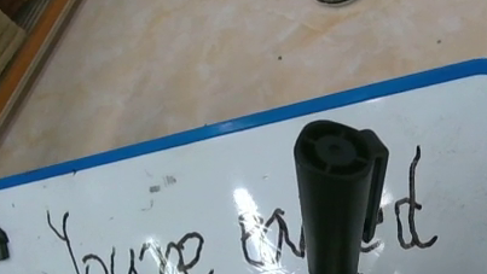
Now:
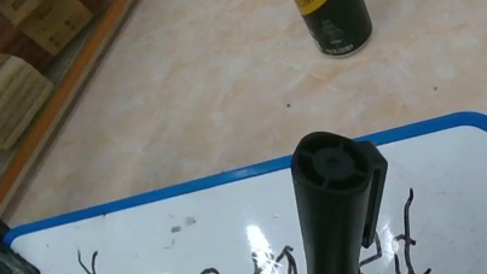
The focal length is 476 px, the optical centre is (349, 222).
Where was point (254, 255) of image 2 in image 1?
[241, 218]
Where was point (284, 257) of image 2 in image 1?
[274, 221]
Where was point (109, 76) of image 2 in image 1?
[86, 24]
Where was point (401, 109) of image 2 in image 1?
[402, 63]
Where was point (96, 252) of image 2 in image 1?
[66, 214]
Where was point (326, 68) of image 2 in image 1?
[321, 17]
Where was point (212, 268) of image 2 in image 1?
[194, 232]
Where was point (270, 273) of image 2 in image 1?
[258, 238]
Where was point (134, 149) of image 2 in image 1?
[114, 103]
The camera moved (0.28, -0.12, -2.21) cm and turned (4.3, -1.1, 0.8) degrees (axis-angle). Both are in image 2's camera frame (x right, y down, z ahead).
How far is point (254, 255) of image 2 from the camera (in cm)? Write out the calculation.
Match in image 1: (241, 218)
Lens distortion: small
Without the rotation = (241, 218) rotated by (-4.3, 1.1, -0.8) degrees = (251, 255)
Disparity in x = 251 - 254 = -3 px, too small to triangulate
Depth by eye: about 23.2 cm
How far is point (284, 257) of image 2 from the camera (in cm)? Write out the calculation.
Match in image 1: (274, 221)
Lens distortion: small
Without the rotation = (274, 221) rotated by (-4.3, 1.1, -0.8) degrees = (283, 258)
Disparity in x = 283 - 284 = -1 px, too small to triangulate
Depth by eye: about 22.8 cm
